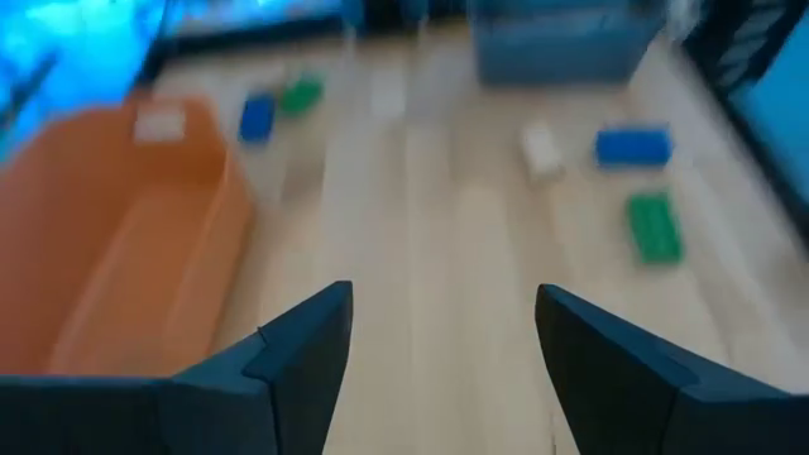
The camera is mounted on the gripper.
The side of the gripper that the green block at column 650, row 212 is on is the right.
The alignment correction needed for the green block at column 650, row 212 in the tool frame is 0.198 m right and 0.050 m down.
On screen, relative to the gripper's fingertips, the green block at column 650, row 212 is higher.
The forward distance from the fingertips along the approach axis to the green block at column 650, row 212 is 0.240 m.
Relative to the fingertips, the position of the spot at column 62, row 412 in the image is lower.
